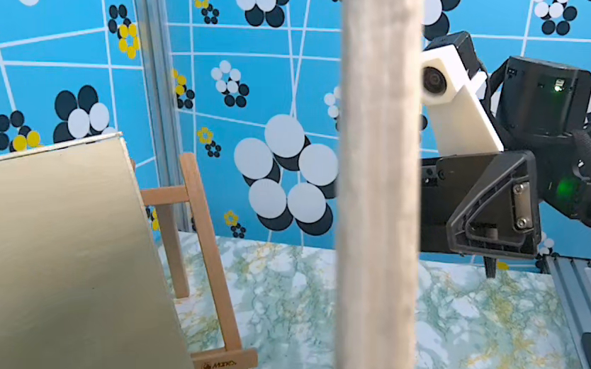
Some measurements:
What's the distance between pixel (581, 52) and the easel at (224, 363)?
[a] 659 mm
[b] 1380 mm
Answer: a
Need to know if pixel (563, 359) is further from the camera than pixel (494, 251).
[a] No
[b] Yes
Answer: b
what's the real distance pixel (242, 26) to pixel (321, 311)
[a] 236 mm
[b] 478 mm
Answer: b
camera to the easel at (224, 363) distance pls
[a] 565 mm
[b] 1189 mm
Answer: a
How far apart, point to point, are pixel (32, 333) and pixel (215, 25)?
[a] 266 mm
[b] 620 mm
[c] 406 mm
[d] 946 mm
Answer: b
